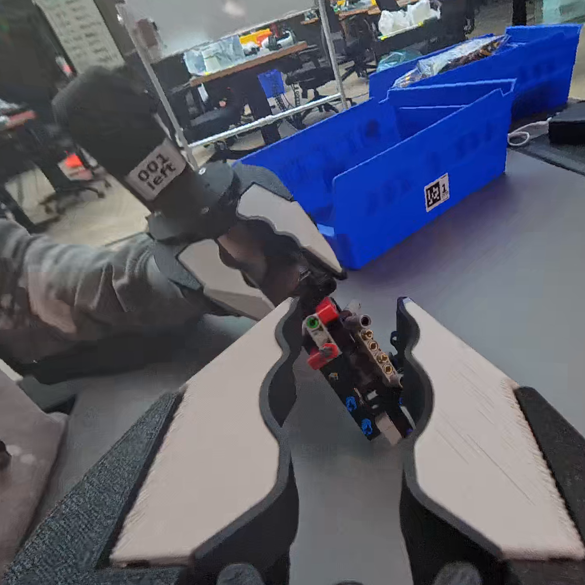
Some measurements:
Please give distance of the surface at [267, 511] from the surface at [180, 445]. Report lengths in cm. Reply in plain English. As the crow flies, the surface at [267, 511] to the surface at [180, 445] is 2.3 centimeters.
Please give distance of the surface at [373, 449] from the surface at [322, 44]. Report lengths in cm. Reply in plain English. As the crow flies, the surface at [373, 449] to the surface at [322, 44] is 449.0 centimeters.
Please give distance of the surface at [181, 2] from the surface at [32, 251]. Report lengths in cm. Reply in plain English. As the crow flies, the surface at [181, 2] to the surface at [32, 251] is 227.1 centimeters.
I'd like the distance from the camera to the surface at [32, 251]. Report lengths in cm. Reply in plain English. From the viewpoint of this photo, the surface at [32, 251] is 45.4 centimeters away.
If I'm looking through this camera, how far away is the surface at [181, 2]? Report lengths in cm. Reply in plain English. The surface at [181, 2] appears at a camera distance of 229.6 centimeters.
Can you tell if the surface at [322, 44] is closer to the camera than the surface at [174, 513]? No.
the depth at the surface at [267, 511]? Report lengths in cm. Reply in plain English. The distance between the camera and the surface at [267, 511] comes out to 6.6 centimeters.
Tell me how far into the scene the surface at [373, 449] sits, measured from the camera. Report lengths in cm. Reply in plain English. The camera sees the surface at [373, 449] at a depth of 25.5 centimeters.
